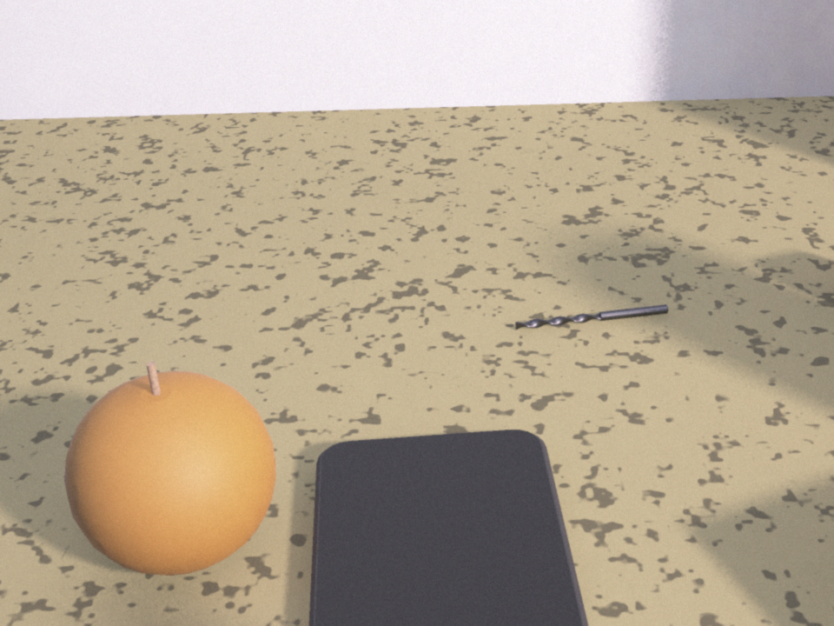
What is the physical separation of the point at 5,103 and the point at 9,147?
50 millimetres

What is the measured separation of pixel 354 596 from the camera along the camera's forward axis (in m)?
0.33

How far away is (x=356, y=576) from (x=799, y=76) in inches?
18.07

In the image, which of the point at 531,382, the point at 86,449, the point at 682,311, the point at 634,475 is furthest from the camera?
the point at 682,311

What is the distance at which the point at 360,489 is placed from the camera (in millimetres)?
376

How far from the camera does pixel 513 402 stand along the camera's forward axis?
42.7 centimetres

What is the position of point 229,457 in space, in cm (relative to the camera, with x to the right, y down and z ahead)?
(-5.3, 4.1, 33.3)

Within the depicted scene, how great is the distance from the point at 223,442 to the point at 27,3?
44.2cm

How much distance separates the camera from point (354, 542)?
0.35 metres

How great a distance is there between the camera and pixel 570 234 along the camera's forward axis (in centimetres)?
54.1

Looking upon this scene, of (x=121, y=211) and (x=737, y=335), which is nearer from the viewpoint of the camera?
(x=737, y=335)

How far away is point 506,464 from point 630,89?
14.24 inches

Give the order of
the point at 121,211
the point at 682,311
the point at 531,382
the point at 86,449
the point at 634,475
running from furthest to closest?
the point at 121,211 > the point at 682,311 > the point at 531,382 > the point at 634,475 > the point at 86,449

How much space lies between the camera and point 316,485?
0.38m

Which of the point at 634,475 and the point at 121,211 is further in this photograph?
the point at 121,211

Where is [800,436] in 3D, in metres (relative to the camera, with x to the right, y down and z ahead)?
(0.132, 0.042, 0.401)

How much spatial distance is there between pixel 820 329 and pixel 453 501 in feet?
0.59

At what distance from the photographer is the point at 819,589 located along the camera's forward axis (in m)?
0.34

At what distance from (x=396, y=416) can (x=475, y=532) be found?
79 mm

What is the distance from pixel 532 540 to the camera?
0.35 meters

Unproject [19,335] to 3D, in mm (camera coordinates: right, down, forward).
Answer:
(-166, 9, 489)

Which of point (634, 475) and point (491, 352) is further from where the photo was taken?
point (491, 352)

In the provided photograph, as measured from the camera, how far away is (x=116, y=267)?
0.54 metres
